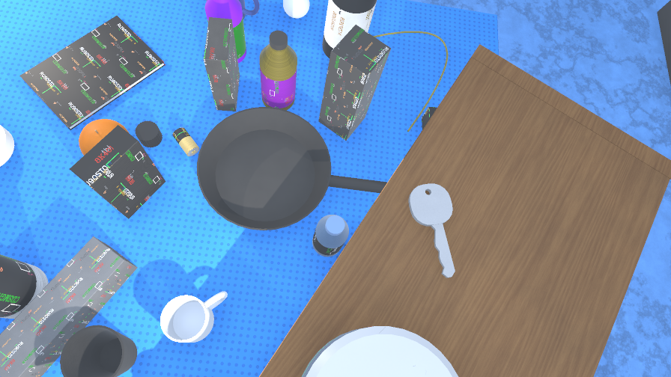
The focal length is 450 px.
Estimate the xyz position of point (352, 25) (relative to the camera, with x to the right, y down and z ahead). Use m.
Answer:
(0.031, -0.305, 0.845)

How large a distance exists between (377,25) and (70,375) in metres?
0.861

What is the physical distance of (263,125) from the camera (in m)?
0.878

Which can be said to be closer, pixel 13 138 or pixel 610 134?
pixel 610 134

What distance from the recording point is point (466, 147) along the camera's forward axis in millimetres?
306

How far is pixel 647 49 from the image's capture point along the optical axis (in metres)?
1.980

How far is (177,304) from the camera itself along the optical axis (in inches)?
28.69

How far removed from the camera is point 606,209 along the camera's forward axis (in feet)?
0.995

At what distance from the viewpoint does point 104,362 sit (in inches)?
28.27

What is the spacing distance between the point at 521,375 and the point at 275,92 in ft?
2.224

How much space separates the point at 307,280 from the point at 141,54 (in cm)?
55.4

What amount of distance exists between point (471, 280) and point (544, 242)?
0.188 feet

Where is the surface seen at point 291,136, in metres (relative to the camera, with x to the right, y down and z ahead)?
(-0.086, -0.102, 0.886)

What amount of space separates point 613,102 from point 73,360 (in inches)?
80.29

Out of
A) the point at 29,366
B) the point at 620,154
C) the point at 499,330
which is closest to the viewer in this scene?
the point at 499,330

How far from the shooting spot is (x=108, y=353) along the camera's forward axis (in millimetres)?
723

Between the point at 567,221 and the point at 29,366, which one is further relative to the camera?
the point at 29,366

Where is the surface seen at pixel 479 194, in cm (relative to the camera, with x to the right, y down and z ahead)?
(9.4, 0.4, 29.6)

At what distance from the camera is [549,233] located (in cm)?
29.2

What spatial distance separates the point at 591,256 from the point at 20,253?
84.0 cm

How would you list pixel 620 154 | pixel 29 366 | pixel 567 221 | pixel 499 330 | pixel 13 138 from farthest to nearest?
pixel 13 138 → pixel 29 366 → pixel 620 154 → pixel 567 221 → pixel 499 330

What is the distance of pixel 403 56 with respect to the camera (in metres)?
0.985
